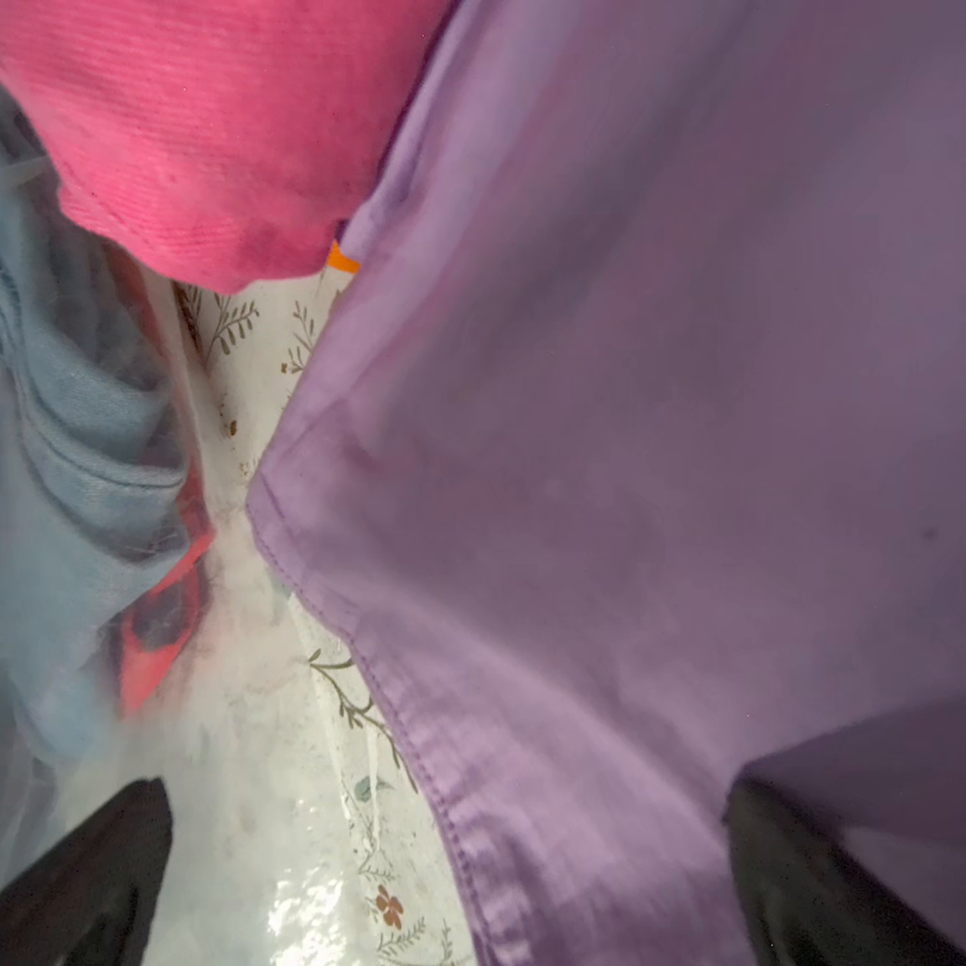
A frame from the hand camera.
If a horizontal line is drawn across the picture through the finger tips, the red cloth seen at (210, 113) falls above it.
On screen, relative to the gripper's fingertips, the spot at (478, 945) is lower.
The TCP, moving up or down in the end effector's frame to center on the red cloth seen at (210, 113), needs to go 10 centimeters up.
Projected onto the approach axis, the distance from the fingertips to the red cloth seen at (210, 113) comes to 5 centimeters.
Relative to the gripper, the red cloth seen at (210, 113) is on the left.
